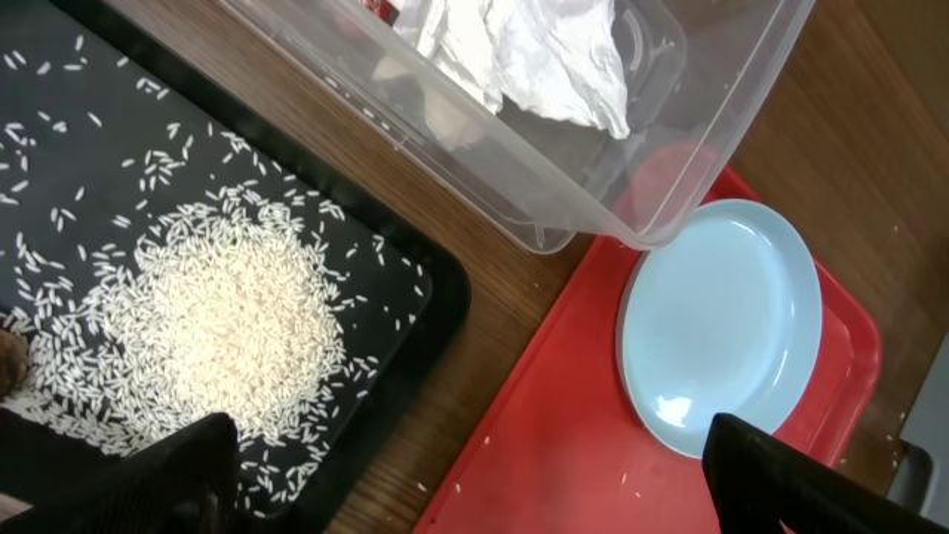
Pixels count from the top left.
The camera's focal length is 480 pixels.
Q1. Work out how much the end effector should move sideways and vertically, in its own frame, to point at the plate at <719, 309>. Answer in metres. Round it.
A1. Move the gripper 0.18 metres right and 0.11 metres down.

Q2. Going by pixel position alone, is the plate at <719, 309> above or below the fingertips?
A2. The plate at <719, 309> appears above the fingertips in the 2D image.

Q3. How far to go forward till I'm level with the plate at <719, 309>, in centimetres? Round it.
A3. Roughly 24 centimetres.

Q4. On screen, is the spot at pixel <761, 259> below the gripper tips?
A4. No.

